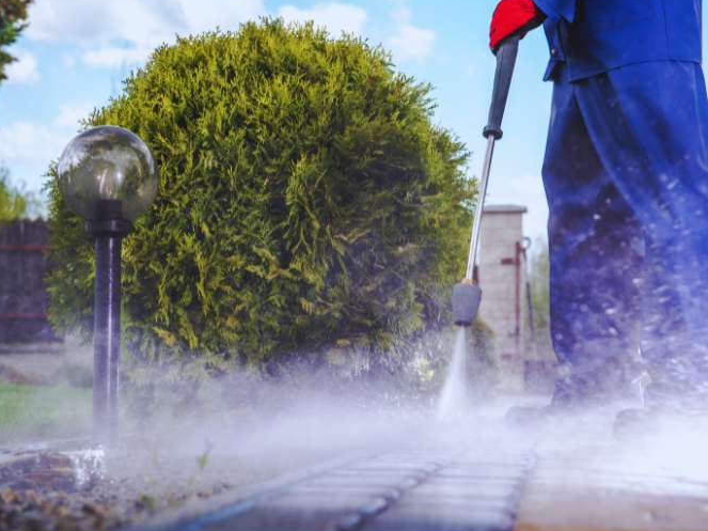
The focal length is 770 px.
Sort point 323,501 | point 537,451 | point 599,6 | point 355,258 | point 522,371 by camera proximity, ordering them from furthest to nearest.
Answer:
1. point 522,371
2. point 355,258
3. point 599,6
4. point 537,451
5. point 323,501

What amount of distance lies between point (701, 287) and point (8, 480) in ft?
8.00

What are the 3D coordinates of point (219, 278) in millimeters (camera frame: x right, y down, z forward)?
(-611, 58, 3484)

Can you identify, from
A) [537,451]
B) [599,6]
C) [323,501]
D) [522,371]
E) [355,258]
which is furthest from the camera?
[522,371]

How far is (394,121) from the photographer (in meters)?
3.72

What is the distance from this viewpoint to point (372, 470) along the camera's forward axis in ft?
6.17

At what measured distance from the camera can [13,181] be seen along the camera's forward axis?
1618 centimetres

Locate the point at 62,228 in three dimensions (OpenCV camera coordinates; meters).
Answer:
(-1.49, -0.19, 3.92)

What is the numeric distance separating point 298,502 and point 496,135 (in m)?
2.21

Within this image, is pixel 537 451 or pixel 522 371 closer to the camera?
pixel 537 451

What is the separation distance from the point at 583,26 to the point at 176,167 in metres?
1.88

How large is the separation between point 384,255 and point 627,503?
222 centimetres

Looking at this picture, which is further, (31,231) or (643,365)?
(31,231)

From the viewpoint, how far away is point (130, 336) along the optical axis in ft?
11.8

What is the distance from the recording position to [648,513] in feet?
4.84

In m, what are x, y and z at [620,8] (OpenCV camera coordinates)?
(0.96, -0.93, 2.79)

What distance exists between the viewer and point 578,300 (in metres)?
3.11

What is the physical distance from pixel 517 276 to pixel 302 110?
5.88m

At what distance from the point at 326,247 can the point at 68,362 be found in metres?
5.34

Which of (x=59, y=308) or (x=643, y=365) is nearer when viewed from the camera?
(x=643, y=365)

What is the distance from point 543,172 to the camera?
3198 mm

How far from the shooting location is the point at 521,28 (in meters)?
3.00

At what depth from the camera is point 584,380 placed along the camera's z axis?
309 cm
